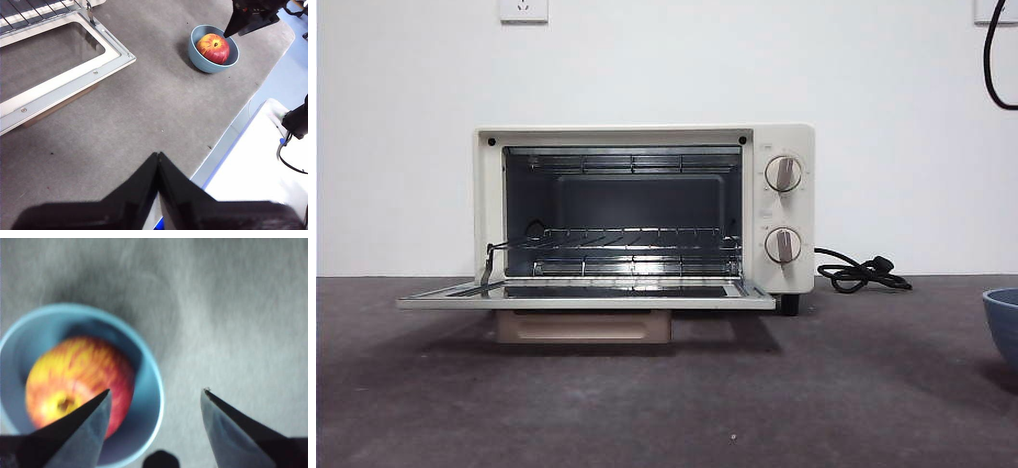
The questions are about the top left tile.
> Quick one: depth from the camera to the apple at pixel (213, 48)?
468mm.
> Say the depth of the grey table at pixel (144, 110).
412mm.
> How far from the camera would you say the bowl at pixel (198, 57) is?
460mm.
